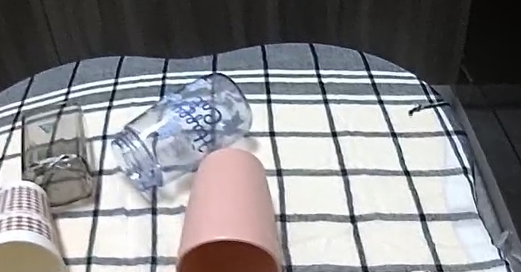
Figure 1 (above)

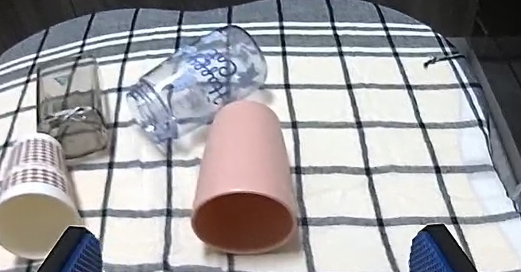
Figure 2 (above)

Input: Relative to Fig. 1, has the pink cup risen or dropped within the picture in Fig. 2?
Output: risen
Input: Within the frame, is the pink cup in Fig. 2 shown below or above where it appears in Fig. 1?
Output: above
